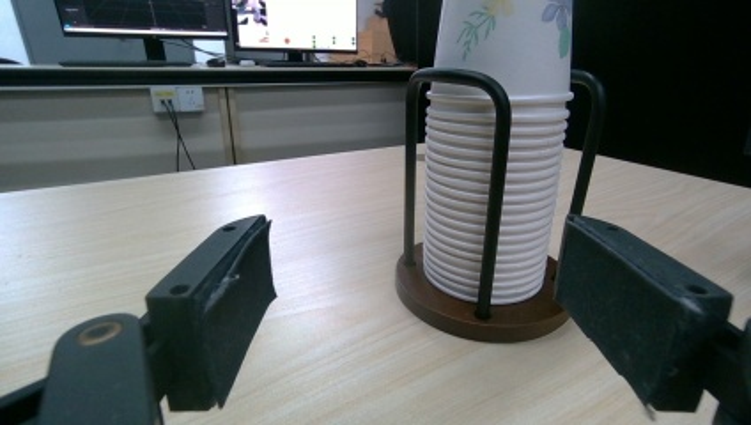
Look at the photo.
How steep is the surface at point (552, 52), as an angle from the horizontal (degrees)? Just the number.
83

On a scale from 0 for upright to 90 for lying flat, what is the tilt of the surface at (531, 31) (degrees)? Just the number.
9

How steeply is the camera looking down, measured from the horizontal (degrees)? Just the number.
22

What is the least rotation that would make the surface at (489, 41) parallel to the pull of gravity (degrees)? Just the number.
7

